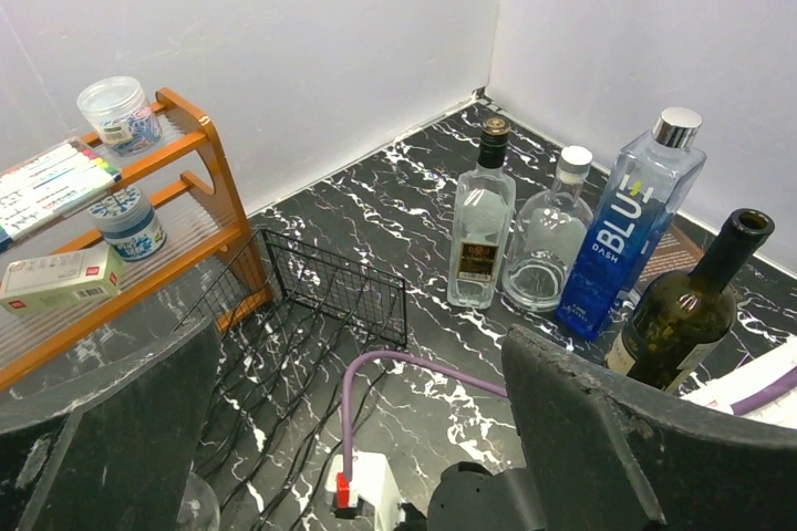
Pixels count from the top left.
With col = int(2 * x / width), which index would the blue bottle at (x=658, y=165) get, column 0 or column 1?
column 1
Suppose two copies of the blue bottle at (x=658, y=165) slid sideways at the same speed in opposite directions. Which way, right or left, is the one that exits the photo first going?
right
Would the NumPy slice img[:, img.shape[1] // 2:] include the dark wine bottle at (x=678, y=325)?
yes
